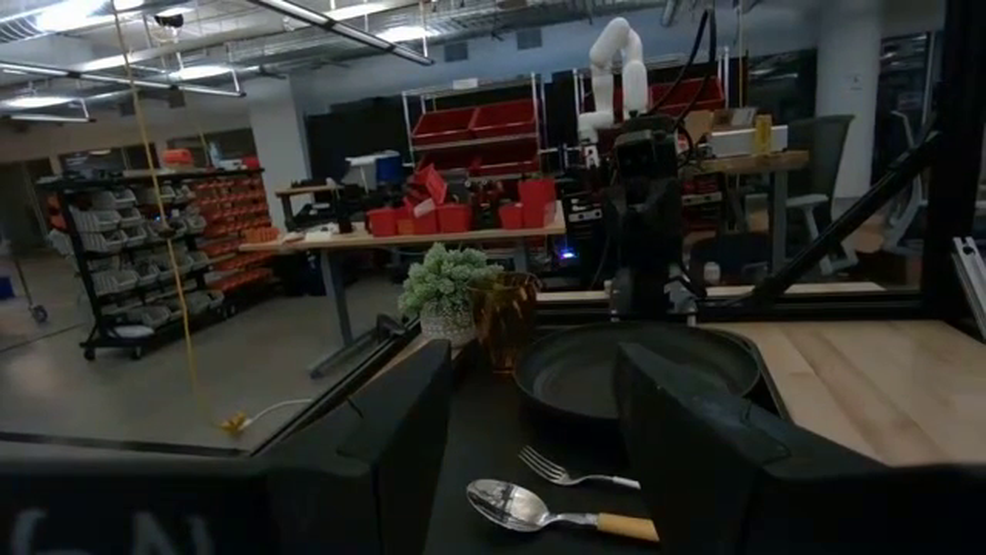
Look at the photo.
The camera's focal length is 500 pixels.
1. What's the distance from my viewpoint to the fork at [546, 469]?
Around 42.3 cm
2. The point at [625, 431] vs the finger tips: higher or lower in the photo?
Lower
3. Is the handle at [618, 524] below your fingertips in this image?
Yes
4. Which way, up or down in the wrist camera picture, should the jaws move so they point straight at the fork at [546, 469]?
Down
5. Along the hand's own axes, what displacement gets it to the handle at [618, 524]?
Right 7.3 cm, then down 21.7 cm, then forward 16.7 cm
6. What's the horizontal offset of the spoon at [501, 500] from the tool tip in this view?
Left 0.7 cm
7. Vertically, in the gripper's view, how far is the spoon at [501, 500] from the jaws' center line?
Down 21.7 cm
